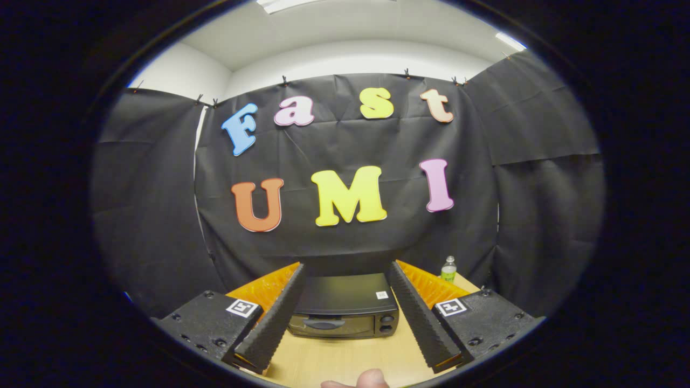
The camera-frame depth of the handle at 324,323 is 321 mm.
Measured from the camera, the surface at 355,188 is 854 mm away.
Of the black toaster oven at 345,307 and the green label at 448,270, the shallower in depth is the black toaster oven.
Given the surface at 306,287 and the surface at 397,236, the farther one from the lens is the surface at 397,236.
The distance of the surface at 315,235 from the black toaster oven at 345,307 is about 490 mm.
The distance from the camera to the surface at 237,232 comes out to 776 mm.
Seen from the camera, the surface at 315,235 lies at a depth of 817 mm.
